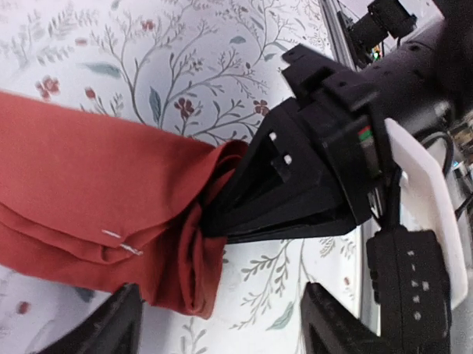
Align with the red cloth near (65, 178): left or right? Answer in JSON.
=> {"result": "left"}
vertical gripper-frame offset to the red cloth near (65, 178) (centimetres)? Answer in JSON. Positive means up.
=> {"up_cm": 2.8}
tcp to the red cloth near (65, 178) along the approach axis, how far
[centimetres] Answer in JSON.
=> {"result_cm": 4.4}
